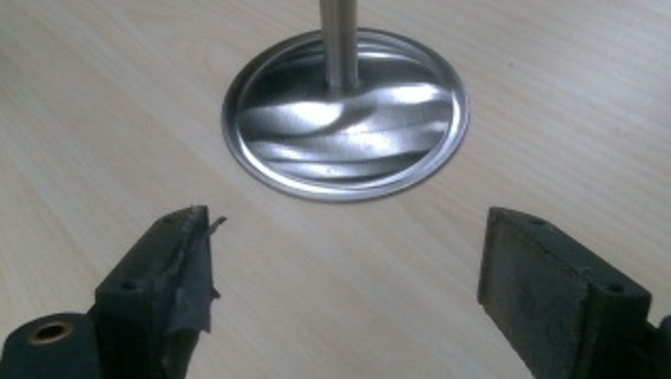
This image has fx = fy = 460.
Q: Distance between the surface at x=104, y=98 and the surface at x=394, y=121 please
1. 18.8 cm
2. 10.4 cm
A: 1.
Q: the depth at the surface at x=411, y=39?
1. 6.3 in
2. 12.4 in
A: 2.
